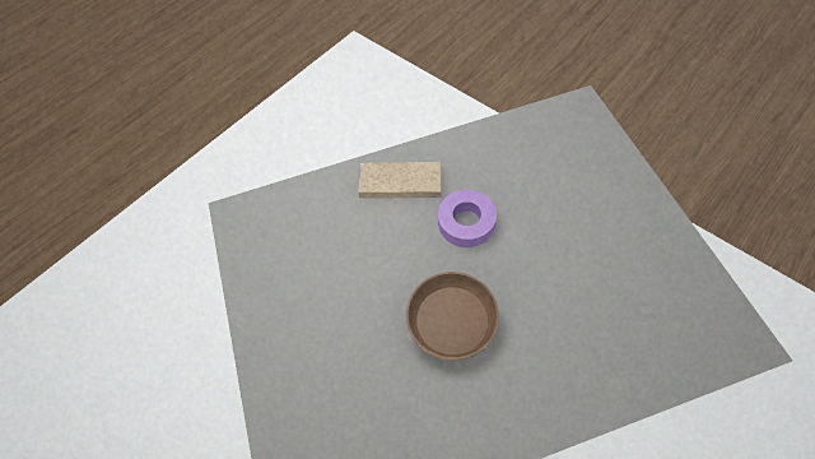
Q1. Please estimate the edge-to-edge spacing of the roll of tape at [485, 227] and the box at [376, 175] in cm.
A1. 1.3 cm.

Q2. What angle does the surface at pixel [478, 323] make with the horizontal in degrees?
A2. 0°.

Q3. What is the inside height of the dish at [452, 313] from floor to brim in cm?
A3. 1.7 cm.

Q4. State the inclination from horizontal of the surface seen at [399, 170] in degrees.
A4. 0°.

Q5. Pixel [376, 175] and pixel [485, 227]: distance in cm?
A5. 14.9 cm.

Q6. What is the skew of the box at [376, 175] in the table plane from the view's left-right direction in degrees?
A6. 2°.

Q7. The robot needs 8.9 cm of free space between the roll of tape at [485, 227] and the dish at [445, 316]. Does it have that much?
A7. Nope.

